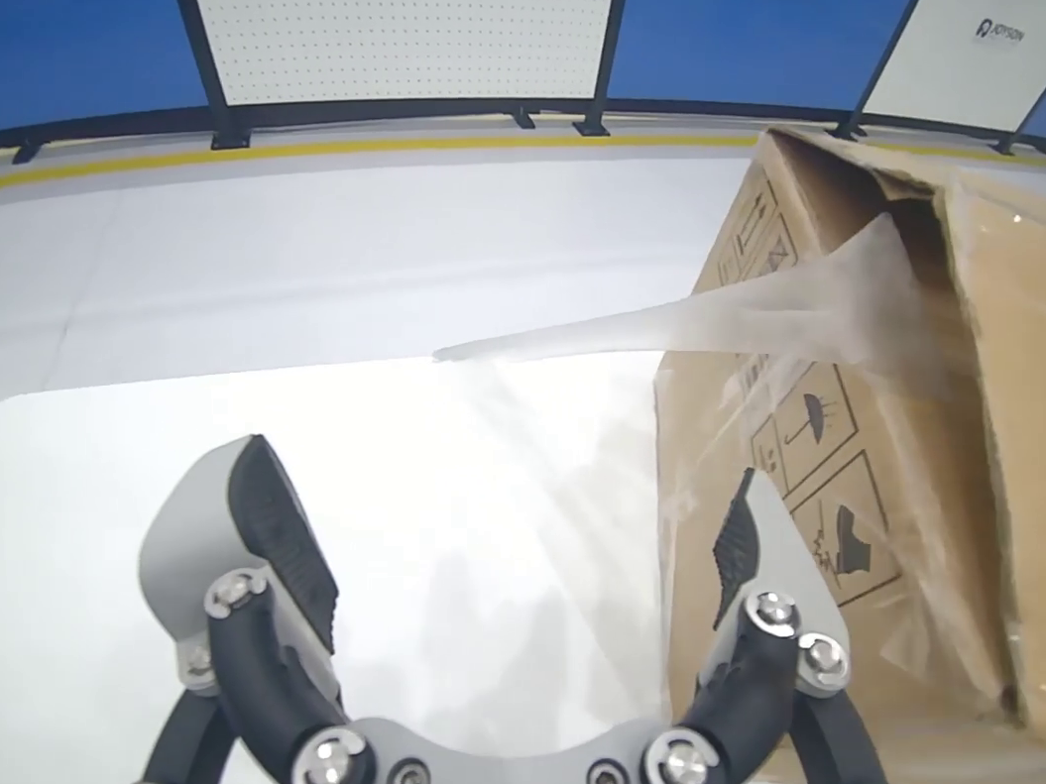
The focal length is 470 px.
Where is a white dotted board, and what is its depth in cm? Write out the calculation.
Position in the image: (306, 14)
Edges: (202, 15), (607, 15)
Span in pixels = 607 - 202 = 405 px
Actual span ≈ 144.4 cm
Depth = focal length × actual span / span in pixels = 470 × 144.4 / 405 = 167.6 cm
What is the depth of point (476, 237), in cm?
155.9
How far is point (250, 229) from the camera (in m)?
1.474
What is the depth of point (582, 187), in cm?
179.4
